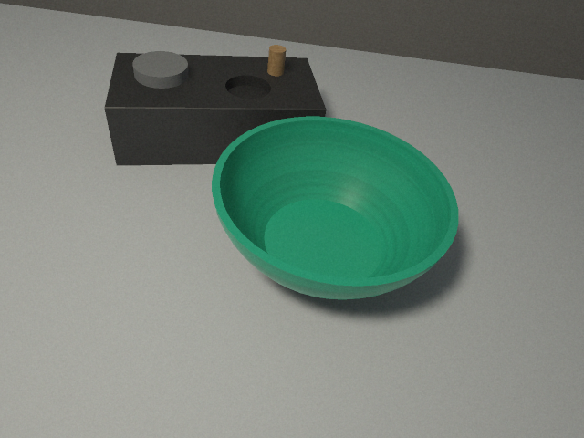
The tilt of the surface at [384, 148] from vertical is 16 degrees.
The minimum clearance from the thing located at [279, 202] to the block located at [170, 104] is 11 mm.
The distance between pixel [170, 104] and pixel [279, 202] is 87 mm.
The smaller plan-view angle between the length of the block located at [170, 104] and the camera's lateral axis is 9 degrees.
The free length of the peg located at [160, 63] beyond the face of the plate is 8 mm.
